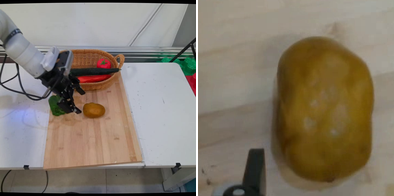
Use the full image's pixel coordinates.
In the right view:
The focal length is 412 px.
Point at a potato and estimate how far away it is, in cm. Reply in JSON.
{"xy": [324, 108], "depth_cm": 23.4}
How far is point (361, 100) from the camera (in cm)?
23.9
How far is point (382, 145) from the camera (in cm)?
27.8
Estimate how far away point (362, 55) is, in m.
0.30
